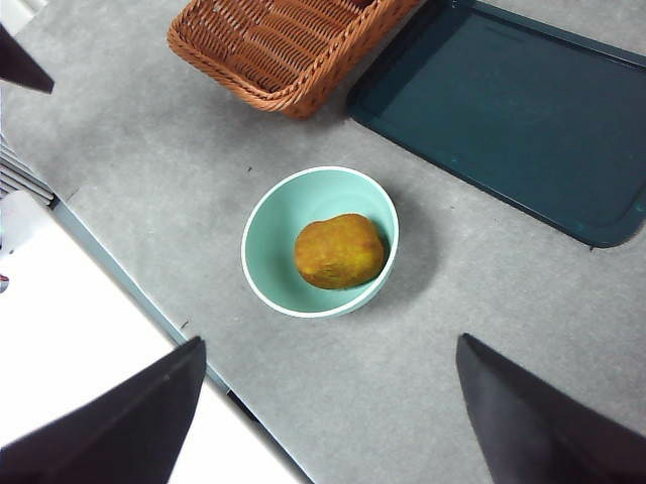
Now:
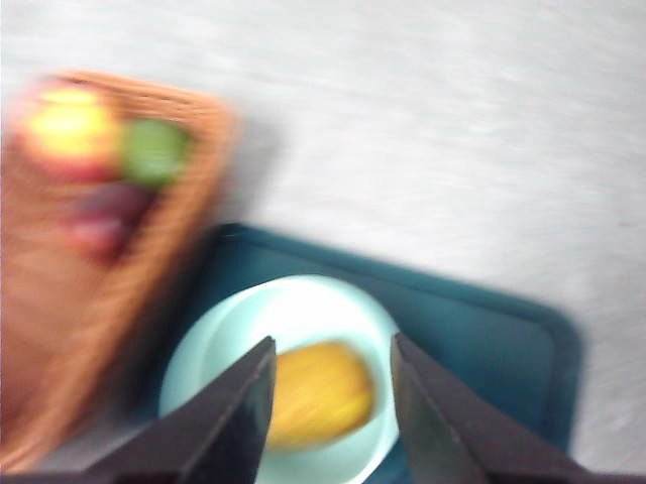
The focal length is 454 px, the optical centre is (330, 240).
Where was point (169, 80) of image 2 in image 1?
out of view
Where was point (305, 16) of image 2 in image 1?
out of view
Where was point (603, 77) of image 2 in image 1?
out of view
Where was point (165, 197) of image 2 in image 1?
out of view
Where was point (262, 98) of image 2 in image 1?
out of view
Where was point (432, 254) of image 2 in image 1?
[610, 38]
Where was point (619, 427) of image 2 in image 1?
out of view
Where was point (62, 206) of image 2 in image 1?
out of view
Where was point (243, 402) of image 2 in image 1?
on the gripper
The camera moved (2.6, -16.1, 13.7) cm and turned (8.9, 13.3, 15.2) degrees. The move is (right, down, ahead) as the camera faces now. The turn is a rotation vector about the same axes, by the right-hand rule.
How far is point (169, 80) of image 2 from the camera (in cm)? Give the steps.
In image 1: out of view, so can't triangulate
Depth ≈ 44.5 cm
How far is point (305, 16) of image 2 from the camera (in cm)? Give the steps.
In image 1: out of view, so can't triangulate
Depth ≈ 45.1 cm
